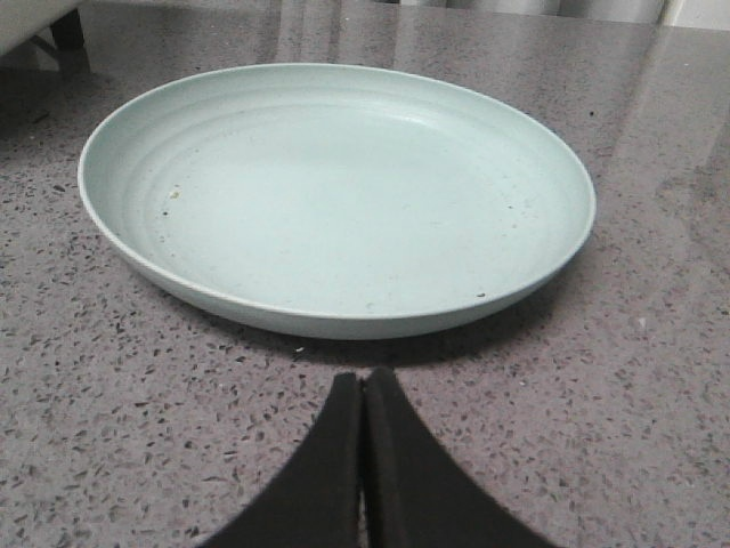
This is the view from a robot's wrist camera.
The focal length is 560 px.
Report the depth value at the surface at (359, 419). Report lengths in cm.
Approximately 9.2 centimetres.
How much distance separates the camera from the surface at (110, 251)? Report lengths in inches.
Approximately 8.3 inches.
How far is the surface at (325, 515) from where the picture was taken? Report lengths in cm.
Approximately 6.7 centimetres.
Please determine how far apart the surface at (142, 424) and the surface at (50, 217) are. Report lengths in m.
Approximately 0.114 metres.
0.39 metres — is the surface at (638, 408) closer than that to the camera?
Yes.
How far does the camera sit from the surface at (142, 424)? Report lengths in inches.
Approximately 6.0 inches.
